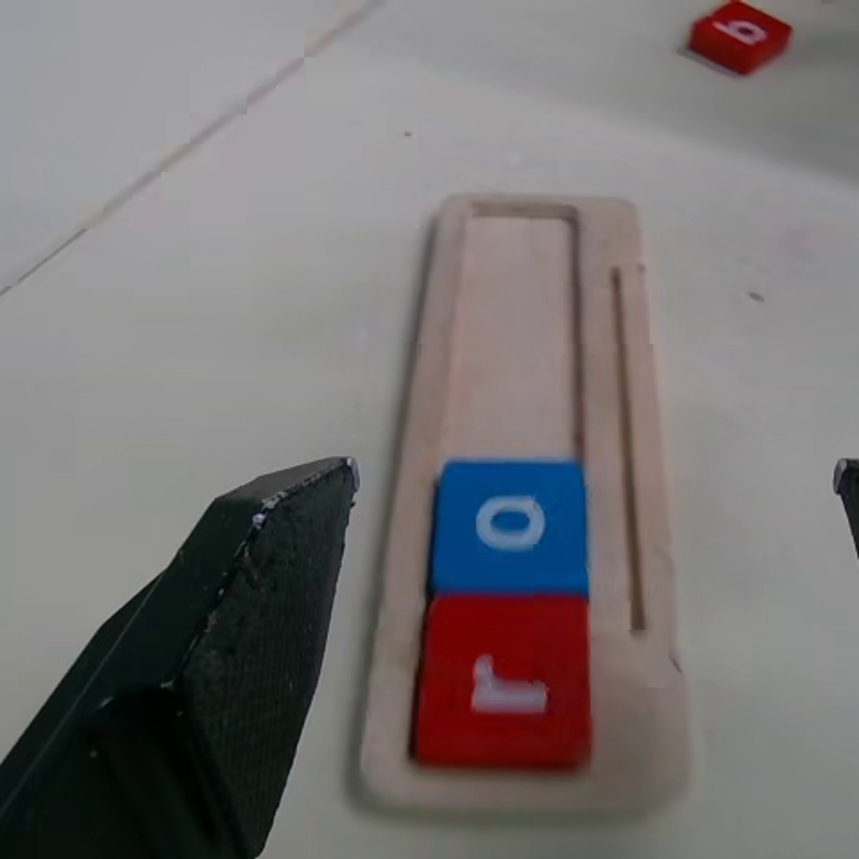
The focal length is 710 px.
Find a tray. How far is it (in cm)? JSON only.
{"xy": [534, 358], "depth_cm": 17.5}
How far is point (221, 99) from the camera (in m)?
0.24
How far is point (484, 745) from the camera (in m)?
0.12
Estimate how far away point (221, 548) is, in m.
0.07
